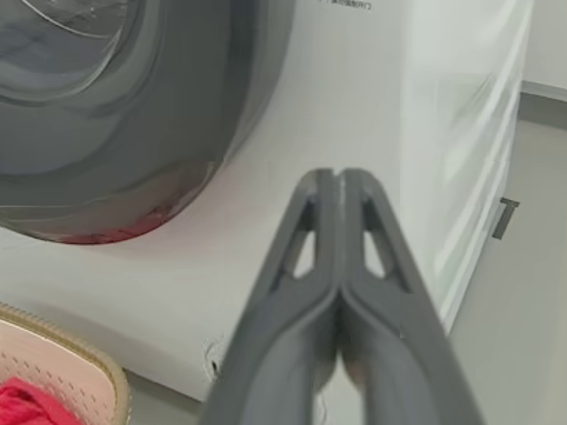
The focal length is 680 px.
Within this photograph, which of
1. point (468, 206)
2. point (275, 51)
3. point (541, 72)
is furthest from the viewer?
point (541, 72)

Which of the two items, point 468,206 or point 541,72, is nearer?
point 468,206

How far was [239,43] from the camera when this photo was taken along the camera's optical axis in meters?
0.314

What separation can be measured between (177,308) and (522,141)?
2.058 ft

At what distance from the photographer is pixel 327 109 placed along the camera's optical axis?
36.5 cm

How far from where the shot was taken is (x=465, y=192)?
22.58 inches

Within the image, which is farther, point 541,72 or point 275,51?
point 541,72

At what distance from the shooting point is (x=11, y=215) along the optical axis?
45.1 cm

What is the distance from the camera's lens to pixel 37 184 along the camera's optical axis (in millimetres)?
420

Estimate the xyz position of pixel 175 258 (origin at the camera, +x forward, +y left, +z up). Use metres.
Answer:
(0.512, 0.080, -0.033)

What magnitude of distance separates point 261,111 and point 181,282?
20.3 cm

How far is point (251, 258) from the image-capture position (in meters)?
0.470

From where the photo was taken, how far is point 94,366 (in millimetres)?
523

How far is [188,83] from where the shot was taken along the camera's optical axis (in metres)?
0.335

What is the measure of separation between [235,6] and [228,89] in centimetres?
4.4

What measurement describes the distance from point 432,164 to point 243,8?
0.180 metres

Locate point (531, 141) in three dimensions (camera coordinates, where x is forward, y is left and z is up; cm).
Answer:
(97.0, -35.8, 10.3)

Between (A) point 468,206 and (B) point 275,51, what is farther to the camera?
(A) point 468,206

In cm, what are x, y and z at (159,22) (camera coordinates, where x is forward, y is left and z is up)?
(32.5, 6.2, 9.3)

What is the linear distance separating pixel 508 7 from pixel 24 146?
389 millimetres

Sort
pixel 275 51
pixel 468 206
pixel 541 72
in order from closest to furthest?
pixel 275 51 < pixel 468 206 < pixel 541 72

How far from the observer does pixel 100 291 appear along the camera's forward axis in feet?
1.947

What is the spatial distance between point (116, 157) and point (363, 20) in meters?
0.159
